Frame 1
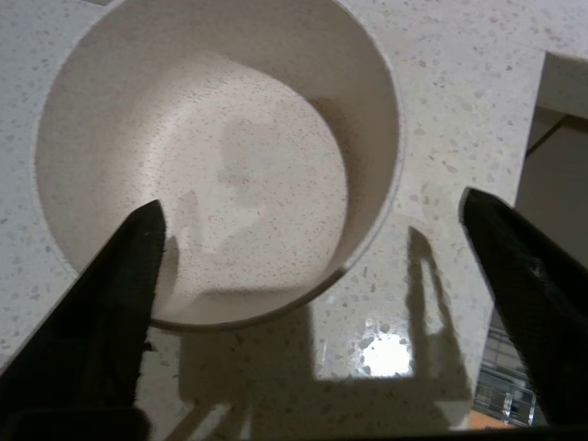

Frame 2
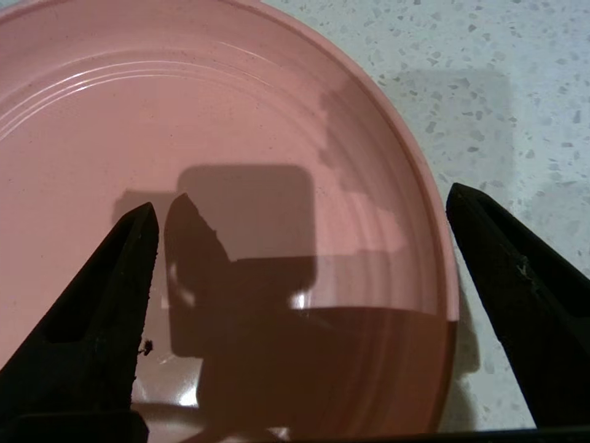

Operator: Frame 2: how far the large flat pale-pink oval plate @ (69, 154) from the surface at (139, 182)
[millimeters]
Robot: 29 millimetres.
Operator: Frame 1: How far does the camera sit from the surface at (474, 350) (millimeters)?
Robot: 153 millimetres.
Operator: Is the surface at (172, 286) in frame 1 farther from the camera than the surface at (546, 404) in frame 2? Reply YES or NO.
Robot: YES.
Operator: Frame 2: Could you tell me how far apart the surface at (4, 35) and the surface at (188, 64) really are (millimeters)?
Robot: 59 millimetres.
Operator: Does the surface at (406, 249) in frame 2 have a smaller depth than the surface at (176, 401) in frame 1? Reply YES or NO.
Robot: YES.
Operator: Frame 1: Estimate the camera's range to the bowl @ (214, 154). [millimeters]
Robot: 184 millimetres.
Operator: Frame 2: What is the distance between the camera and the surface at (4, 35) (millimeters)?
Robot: 126 millimetres.
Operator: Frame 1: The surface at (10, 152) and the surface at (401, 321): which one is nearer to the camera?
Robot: The surface at (401, 321).
